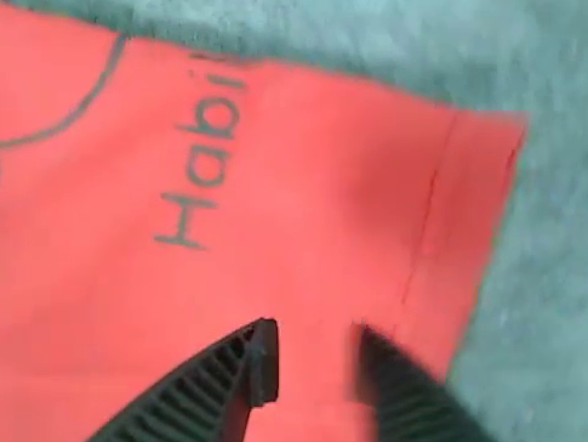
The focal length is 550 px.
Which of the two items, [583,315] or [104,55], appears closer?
[104,55]

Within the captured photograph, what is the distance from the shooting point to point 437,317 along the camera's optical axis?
170mm

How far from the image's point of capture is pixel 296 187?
0.162m

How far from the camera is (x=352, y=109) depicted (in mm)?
161

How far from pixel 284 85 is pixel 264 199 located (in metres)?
0.034

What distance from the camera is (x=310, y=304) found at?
0.169m

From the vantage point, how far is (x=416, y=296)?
168 millimetres

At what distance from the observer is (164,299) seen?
0.552 feet

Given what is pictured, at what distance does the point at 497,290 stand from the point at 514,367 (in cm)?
3.1

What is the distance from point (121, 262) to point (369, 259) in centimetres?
7.5

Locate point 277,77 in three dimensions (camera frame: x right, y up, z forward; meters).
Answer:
(-0.005, 0.043, 0.165)

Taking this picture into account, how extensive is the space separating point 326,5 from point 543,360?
144 mm

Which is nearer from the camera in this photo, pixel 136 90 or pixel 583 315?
pixel 136 90

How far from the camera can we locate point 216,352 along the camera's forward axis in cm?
11.7

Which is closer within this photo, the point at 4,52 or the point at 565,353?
the point at 4,52

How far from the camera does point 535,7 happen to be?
172mm

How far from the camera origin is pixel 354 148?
0.159 metres

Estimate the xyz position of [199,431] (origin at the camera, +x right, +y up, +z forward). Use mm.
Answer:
(-16, -36, 93)

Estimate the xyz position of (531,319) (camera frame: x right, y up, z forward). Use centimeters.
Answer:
(8.4, -3.5, 19.4)

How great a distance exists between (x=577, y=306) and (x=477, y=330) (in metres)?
0.036
